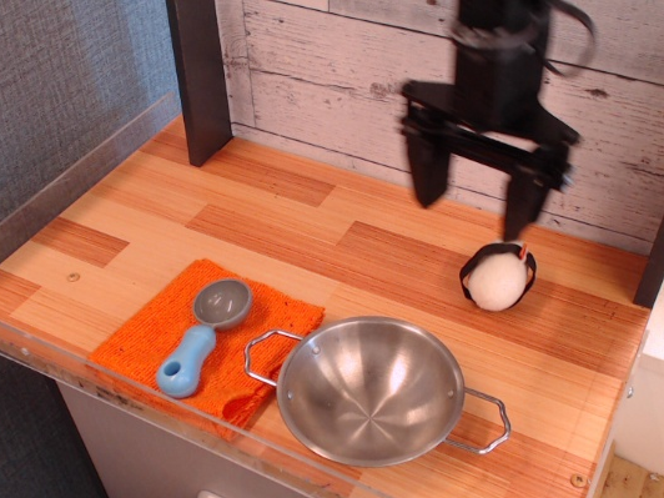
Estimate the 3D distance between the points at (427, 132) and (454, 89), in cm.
3.6
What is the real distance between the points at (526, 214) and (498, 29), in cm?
9.7
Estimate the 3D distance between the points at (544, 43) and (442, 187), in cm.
10.3
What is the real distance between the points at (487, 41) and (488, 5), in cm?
1.6
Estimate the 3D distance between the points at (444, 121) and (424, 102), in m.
0.021
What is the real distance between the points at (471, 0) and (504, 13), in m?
0.017
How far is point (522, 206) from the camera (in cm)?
39.5
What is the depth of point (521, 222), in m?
0.403
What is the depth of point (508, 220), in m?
0.408
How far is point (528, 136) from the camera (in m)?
0.373
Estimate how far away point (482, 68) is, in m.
0.363
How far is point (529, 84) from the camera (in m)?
0.387
